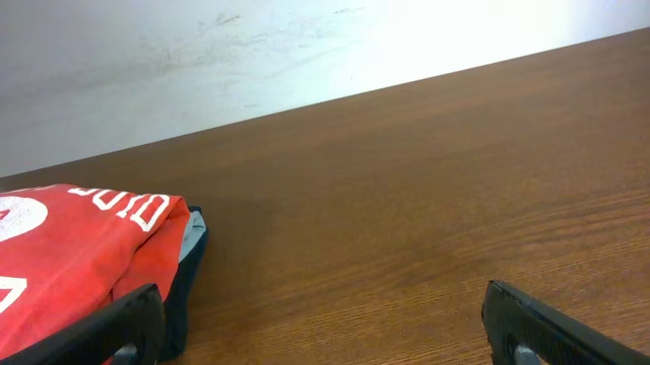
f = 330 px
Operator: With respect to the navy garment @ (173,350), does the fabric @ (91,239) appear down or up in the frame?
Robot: Up.
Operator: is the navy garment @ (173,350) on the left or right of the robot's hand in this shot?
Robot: Left.
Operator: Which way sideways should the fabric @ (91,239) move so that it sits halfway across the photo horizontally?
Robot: Right.
